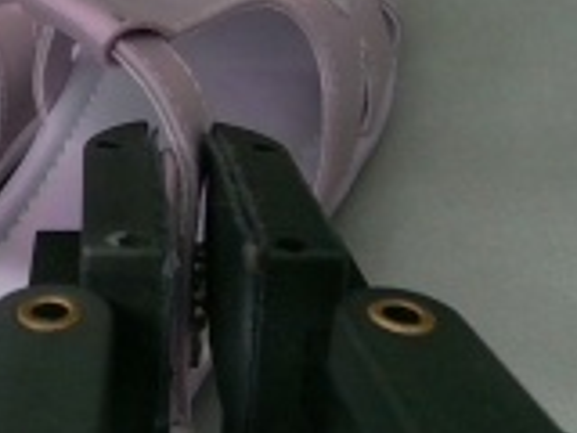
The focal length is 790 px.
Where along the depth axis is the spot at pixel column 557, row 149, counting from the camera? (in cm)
17.0 cm.
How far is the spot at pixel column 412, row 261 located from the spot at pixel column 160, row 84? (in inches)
3.3 in.
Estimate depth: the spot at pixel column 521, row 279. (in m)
0.155 m.
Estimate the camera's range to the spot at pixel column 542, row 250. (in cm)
15.7 cm.
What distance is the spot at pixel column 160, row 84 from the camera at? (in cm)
9.0 cm.
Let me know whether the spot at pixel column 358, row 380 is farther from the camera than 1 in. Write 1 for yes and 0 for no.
1
